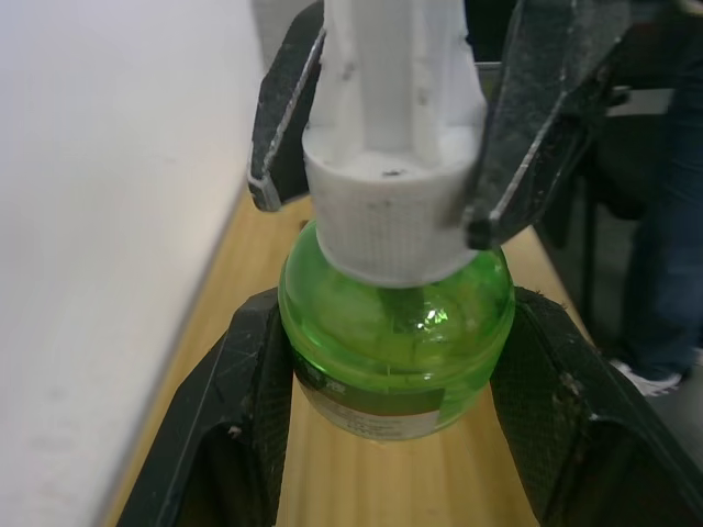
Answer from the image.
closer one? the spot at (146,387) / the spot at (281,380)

The spot at (281,380) is closer.

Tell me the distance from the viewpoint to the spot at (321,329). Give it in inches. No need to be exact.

The depth is 3 inches.

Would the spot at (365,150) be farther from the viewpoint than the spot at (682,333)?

no

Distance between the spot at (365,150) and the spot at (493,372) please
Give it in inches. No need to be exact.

Somewhere around 2 inches.

